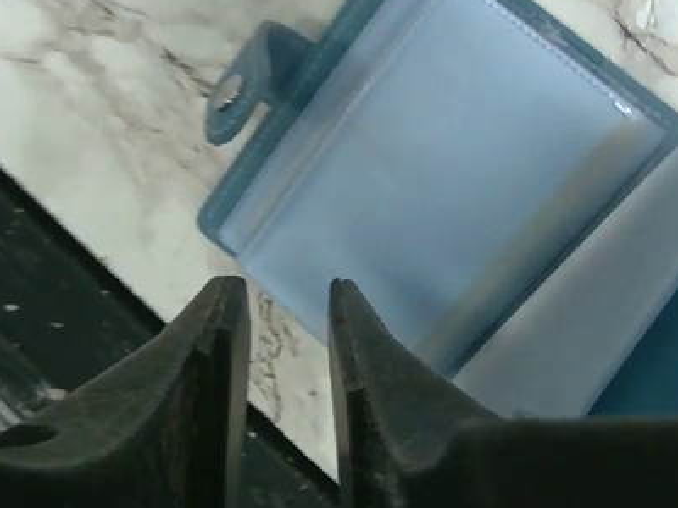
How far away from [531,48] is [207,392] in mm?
120

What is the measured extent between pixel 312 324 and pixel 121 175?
73 mm

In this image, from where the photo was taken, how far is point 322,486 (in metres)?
0.229

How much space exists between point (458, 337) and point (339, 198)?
0.047 metres

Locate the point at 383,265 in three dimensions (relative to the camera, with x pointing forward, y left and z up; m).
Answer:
(0.194, -0.012, -0.003)

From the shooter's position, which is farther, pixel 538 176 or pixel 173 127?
pixel 173 127

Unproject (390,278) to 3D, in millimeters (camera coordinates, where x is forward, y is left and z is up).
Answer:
(195, -13, -6)

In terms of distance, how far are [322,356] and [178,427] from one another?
13.7cm

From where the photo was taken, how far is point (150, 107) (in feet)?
0.690

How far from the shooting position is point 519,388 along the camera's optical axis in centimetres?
18.6

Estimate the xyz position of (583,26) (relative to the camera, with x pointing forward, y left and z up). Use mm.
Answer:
(173, -58, 54)

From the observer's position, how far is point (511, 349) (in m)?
0.187

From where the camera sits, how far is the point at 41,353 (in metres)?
0.245

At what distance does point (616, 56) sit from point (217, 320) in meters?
0.117

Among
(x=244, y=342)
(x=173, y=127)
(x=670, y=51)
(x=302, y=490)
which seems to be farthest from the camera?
(x=302, y=490)

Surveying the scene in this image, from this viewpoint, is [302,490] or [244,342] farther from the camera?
[302,490]

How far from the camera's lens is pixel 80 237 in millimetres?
228

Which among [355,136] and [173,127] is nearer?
[355,136]

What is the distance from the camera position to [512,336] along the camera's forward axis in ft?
0.612

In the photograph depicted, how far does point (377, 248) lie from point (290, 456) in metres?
0.077

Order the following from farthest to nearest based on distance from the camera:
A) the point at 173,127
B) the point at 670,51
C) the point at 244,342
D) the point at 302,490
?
the point at 302,490 → the point at 173,127 → the point at 670,51 → the point at 244,342

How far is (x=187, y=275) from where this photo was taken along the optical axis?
222mm

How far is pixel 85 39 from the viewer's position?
0.210 m
